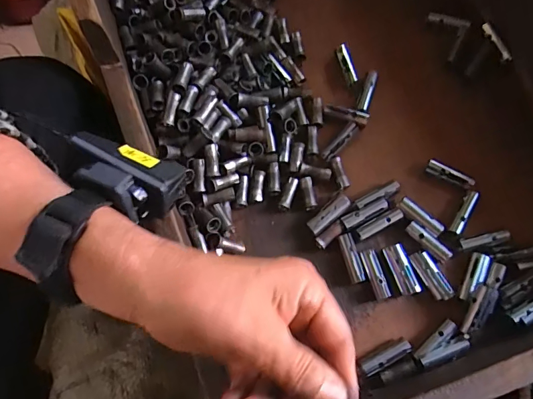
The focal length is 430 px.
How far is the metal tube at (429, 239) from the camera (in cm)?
31.6
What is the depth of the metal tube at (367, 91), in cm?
35.4
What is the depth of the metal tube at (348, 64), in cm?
36.3
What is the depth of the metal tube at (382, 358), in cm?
29.8
